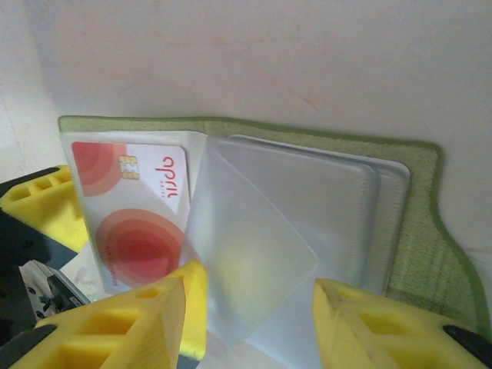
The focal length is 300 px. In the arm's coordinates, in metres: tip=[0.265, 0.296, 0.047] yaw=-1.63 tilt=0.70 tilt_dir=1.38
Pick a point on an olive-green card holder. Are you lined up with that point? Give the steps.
Olive-green card holder: at (419, 223)
Going straight down, the gripper lands at: (302, 247)
Error right in the image: about 0.037 m
Error up in the image: about 0.024 m
Image right, in the arm's axes = (cos(yaw), sin(yaw)) = (cos(-1.63), sin(-1.63)) = (-0.059, -0.998)
Image up, in the arm's axes = (-sin(yaw), cos(yaw)) = (0.998, -0.059)
Move = error right * image right + error up * image up = 0.037 * (-0.059, -0.998) + 0.024 * (0.998, -0.059) = (0.022, -0.038) m
Target = tip + move = (0.265, 0.296) + (0.022, -0.038) = (0.287, 0.258) m
Length of the move = sqrt(0.022^2 + (-0.038)^2) = 0.044 m
Lined up (within 0.02 m)? 0.044 >= 0.02, so no
